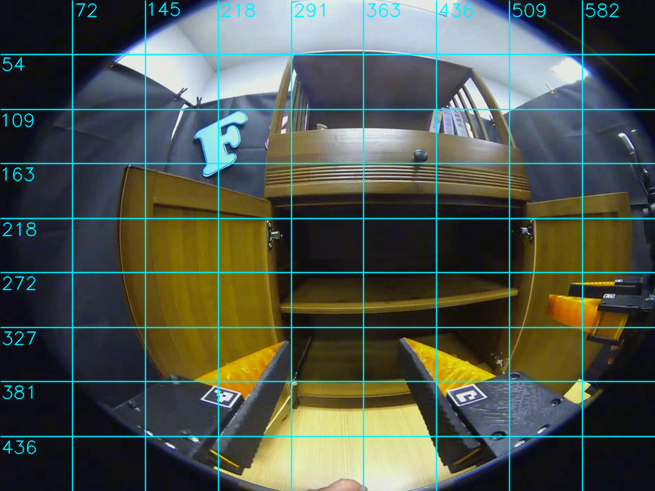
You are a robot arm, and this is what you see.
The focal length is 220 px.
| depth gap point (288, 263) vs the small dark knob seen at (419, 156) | 16.0 cm |
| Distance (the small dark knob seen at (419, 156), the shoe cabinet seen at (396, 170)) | 5.1 cm |
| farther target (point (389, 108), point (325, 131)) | point (389, 108) |
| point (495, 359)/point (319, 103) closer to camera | point (495, 359) |
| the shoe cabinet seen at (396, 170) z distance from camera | 33.2 cm |
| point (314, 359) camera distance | 58.4 cm |
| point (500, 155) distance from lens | 30.0 cm |
